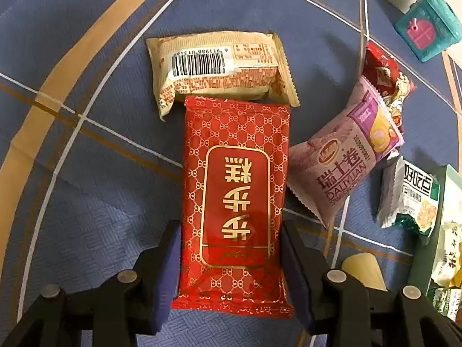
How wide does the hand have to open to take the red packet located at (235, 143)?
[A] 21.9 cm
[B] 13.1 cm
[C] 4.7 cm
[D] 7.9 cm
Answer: [C] 4.7 cm
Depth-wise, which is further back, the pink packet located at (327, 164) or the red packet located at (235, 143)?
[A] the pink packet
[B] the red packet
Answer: [A] the pink packet
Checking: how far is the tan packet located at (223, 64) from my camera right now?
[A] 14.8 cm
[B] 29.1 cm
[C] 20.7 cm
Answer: [A] 14.8 cm
